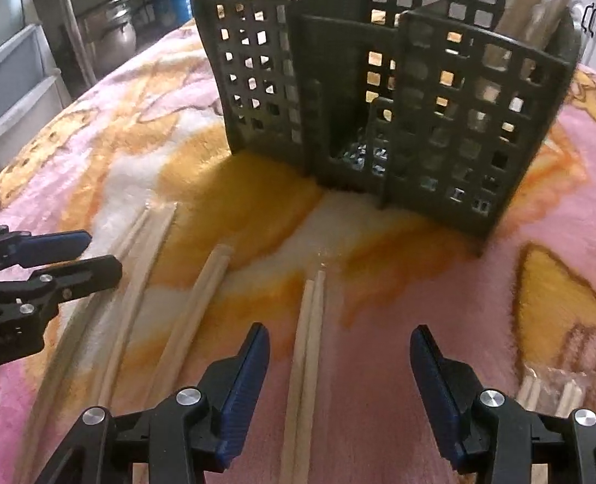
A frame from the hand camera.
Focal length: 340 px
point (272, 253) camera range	168 mm
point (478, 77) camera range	98 mm
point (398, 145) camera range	147 mm
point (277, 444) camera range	115 mm
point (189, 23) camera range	462 mm
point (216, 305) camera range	154 mm
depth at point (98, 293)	166 mm
